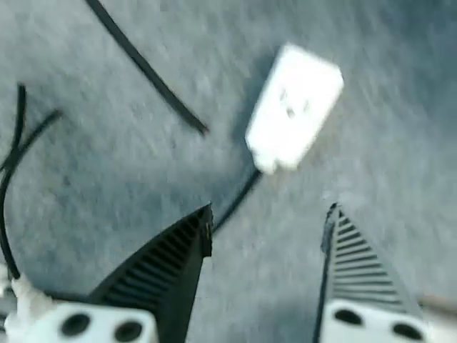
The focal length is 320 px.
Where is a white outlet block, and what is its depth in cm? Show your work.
Position in the image: (303, 86)
Endpoints: (261, 170), (317, 56)
Size in the image = √((317 - 261)² + (170 - 56)²) = 127 px
Actual size ≈ 7.2 cm
Depth = focal length · actual size / size in the image = 320 · 7.2 / 127 = 18.1 cm
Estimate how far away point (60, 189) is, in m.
0.262
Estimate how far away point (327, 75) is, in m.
0.167
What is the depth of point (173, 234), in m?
0.113
